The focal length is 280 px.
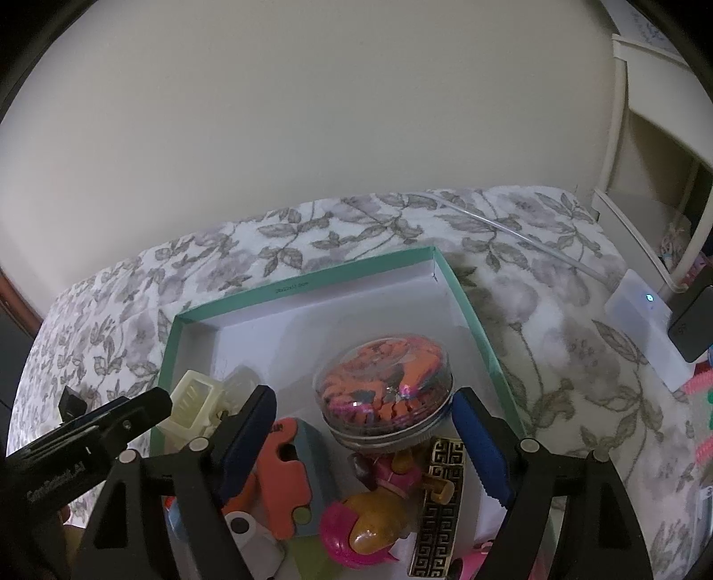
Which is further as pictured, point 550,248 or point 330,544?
point 550,248

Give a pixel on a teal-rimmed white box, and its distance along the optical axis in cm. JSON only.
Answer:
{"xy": [308, 280], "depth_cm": 20.6}

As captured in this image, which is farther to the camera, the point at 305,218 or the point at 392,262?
the point at 305,218

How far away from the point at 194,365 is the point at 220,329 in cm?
4.0

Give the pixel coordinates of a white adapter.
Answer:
(642,321)

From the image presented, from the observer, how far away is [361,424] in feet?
0.356

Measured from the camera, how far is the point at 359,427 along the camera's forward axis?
0.109 m

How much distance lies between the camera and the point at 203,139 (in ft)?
0.865

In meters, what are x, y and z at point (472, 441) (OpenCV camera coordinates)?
(0.040, 0.046, 0.086)

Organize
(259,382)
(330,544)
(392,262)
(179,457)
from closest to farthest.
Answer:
1. (179,457)
2. (330,544)
3. (259,382)
4. (392,262)

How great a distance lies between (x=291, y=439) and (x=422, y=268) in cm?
15.6

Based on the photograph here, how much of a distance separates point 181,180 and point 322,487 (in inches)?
16.46

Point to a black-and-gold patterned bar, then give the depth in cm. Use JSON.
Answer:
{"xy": [436, 535], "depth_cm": 9.8}

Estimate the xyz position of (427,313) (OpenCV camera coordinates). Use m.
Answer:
(0.048, 0.000, 0.197)

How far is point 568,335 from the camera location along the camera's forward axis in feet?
0.545

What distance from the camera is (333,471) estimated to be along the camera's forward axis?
0.455 ft

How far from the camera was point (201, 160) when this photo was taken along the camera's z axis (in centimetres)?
28.6

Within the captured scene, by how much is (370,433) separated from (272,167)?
332 mm

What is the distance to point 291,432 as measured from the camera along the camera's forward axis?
5.44 inches

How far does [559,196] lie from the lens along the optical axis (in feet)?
0.878
